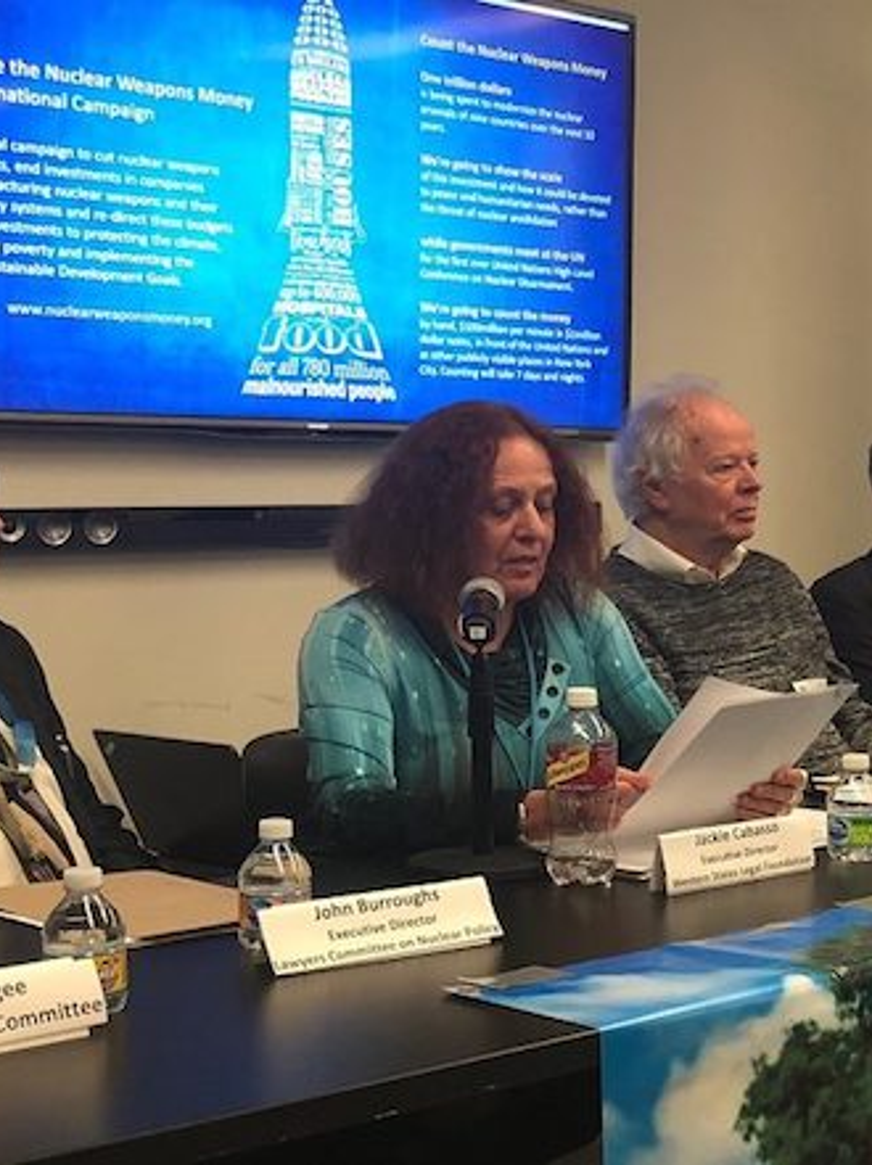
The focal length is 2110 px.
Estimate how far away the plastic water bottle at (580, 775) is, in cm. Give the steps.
Edges: (583, 686), (580, 886)
Real size: about 19.7 cm
Size in pixels = sqrt((583 - 580)^2 + (886 - 686)^2) = 200 px
Distance = focal length * real size / size in pixels = 2110 * 19.7 / 200 = 207.8 cm
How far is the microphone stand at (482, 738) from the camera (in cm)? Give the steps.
Edges: (470, 655), (517, 879)
Real size: about 23.3 cm
Size in pixels = sqrt((517 - 470)^2 + (879 - 655)^2) = 229 px
Distance = focal length * real size / size in pixels = 2110 * 23.3 / 229 = 214.7 cm
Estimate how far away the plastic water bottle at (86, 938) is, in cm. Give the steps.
Edges: (103, 874), (106, 1007)
Real size: about 9.8 cm
Size in pixels = sqrt((106 - 103)^2 + (1007 - 874)^2) = 133 px
Distance = focal length * real size / size in pixels = 2110 * 9.8 / 133 = 155.5 cm
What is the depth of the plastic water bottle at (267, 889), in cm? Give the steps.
Edges: (258, 831), (263, 950)
Real size: about 10.0 cm
Size in pixels = sqrt((263 - 258)^2 + (950 - 831)^2) = 119 px
Distance = focal length * real size / size in pixels = 2110 * 10.0 / 119 = 177.3 cm
